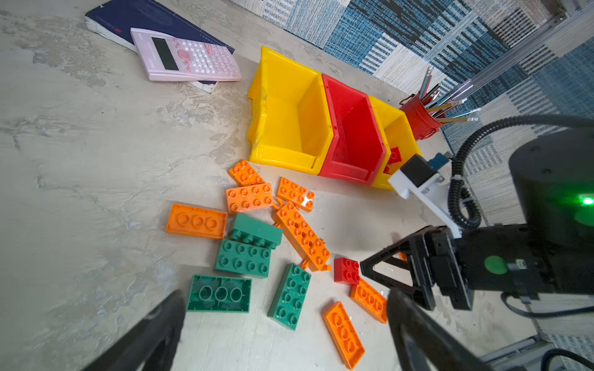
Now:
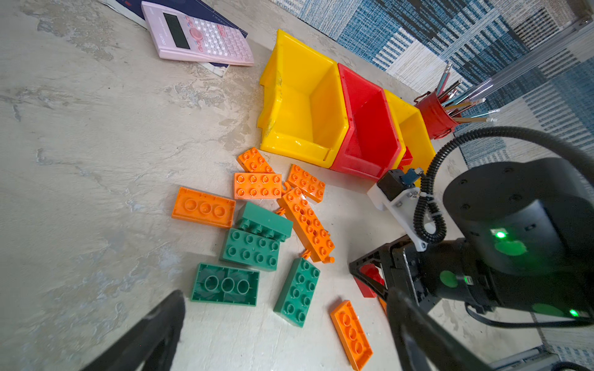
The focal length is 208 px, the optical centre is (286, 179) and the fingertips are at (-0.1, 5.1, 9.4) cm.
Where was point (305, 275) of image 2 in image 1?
[296, 279]
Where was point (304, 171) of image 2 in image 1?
[293, 182]
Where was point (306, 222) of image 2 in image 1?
[301, 235]
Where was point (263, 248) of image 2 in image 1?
[254, 257]
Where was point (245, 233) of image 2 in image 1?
[237, 243]
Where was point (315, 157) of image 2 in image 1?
[303, 165]
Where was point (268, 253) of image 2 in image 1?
[260, 261]
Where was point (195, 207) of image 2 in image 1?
[188, 221]
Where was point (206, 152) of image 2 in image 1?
[197, 167]
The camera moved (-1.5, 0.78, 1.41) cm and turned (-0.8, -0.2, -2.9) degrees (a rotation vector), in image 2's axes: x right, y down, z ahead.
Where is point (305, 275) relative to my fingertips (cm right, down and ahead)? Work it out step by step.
Match in image 1: (296, 279)
Lens distortion: small
Without the rotation = (296, 279) rotated by (0.8, 0.2, 2.9) degrees = (292, 276)
Parallax in x = 292 - 305 = -13 px
Pixels from centre = 292 - 286 = 6 px
Depth = (focal length × move right - pixels from centre × move ahead) / parallax = (208 × (-1.5) - 6 × 1.41) / (-13) = (-312 - 8.46) / (-13) = -320.46 / (-13) = 24.7 cm
Right of the camera ≈ 2.3 cm
Down from the camera ≈ 10.6 cm
From the fingertips = (right, down, depth) - fingertips = (2.3, 10.6, 24.7) - (-0.1, 5.1, 9.4) = (2.4, 5.5, 15.3) cm
Between the fingers? no
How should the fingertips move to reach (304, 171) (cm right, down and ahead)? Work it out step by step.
Match in image 1: (293, 182)
Lens distortion: small
Without the rotation = (293, 182) rotated by (0.8, 0.2, 2.9) degrees = (294, 179)
Parallax in x = 294 - 304 = -10 px
Pixels from centre = 294 - 286 = 8 px
Depth = (focal length × move right - pixels from centre × move ahead) / parallax = (208 × (-1.5) - 8 × 1.41) / (-10) = (-312 - 11.28) / (-10) = -323.28 / (-10) = 32.3 cm
Right of the camera = (x - centre x) × depth / focal length = (304 - 286) × 32.3 / 208 = 2.8 cm
Down from the camera = (y - centre y) × depth / focal length = (171 - 179) × 32.3 / 208 = -1.2 cm
From the fingertips = (right, down, depth) - fingertips = (2.8, -1.2, 32.3) - (-0.1, 5.1, 9.4) = (2.9, -6.3, 22.9) cm
Between the fingers? no
